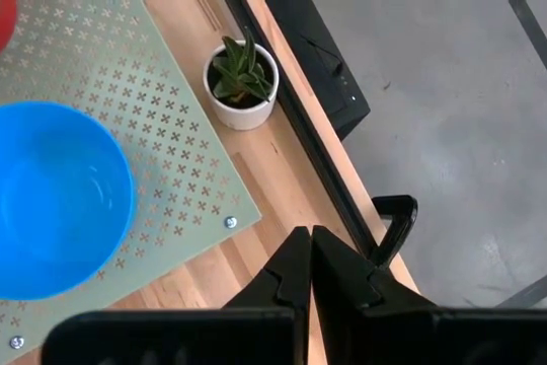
hand-frame displacement to the small potted plant seen at (242, 70) - 1.9 inches left, 1.8 inches up, 9.5 inches forward.
the blue bowl seen at (33, 198) side relative to gripper (left/right) - Left.
